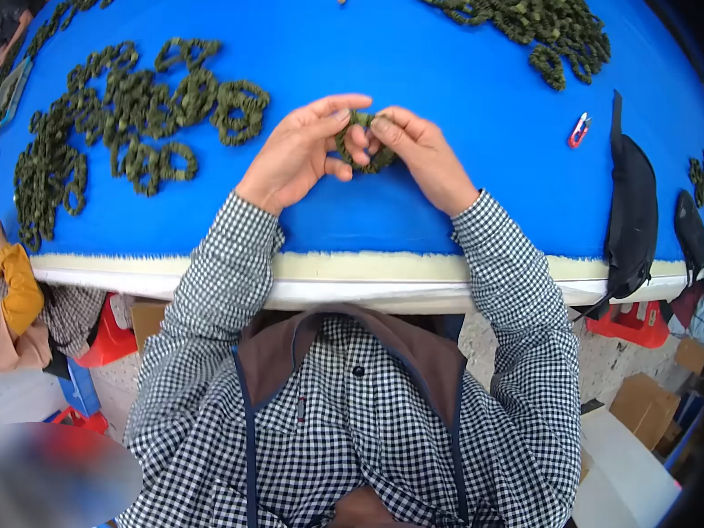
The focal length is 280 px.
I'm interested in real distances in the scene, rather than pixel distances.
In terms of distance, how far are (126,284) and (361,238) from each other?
372 mm

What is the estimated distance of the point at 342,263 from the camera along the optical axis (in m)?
0.322

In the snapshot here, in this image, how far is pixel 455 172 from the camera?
236 mm

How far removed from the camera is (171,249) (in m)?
0.329

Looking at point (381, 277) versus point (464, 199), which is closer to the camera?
point (464, 199)

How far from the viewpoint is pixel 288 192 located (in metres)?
0.252

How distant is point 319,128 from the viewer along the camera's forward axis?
8.84 inches

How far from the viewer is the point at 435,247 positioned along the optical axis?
1.042 ft

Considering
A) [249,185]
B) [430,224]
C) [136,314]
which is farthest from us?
[136,314]

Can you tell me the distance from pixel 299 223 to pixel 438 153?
17.3 cm

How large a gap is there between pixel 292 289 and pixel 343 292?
0.061 meters

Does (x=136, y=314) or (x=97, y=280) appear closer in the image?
(x=97, y=280)

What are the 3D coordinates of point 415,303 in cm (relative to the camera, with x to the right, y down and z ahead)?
(7.8, 4.8, 33.3)

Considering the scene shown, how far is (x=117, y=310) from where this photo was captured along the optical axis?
120.9cm

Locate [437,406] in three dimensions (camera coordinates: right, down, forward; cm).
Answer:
(7.9, 12.6, 21.6)

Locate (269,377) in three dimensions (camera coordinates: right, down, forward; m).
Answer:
(-0.069, 0.099, 0.217)

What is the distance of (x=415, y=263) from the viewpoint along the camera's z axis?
32.2 centimetres

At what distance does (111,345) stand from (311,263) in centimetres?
99.5

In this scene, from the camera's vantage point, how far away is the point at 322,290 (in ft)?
1.071

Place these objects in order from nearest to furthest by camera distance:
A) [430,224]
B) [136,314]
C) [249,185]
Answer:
[249,185] → [430,224] → [136,314]

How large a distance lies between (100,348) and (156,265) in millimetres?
807

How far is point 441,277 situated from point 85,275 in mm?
601
